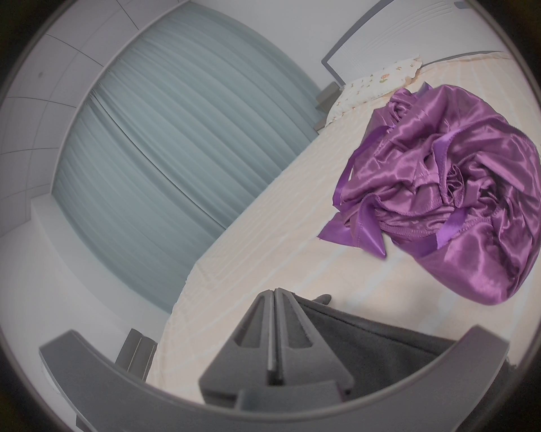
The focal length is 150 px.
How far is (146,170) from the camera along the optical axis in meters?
1.114

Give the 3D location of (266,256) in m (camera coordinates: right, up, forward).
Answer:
(-0.009, -0.101, 0.354)

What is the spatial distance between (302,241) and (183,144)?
1392mm

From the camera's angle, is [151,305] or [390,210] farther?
[151,305]

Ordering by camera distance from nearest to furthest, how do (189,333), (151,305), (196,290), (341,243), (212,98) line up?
(341,243) < (189,333) < (196,290) < (212,98) < (151,305)

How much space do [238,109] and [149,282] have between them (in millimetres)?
2214

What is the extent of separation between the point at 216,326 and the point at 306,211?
1.177 feet

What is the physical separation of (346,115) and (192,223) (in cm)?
154.9

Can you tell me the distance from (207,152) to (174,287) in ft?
5.316

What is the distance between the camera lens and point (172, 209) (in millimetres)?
1271

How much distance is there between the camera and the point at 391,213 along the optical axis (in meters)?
0.130

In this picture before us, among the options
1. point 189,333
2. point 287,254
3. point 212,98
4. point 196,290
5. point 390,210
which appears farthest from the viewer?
point 212,98

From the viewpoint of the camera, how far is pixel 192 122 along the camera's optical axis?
1.085 meters

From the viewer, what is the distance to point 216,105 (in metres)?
1.077

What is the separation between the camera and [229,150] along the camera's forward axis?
1220 mm

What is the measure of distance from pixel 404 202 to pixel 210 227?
56.94 inches

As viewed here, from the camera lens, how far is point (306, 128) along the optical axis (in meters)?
1.312

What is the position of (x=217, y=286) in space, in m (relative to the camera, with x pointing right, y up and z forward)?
(-0.178, -0.236, 0.443)

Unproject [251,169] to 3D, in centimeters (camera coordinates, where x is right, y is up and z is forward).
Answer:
(-17.2, 43.0, 129.0)

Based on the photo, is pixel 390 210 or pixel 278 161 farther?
pixel 278 161

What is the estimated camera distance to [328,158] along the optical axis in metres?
0.510

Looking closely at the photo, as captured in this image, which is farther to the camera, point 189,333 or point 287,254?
point 189,333

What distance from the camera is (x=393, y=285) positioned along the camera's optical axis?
0.373 ft
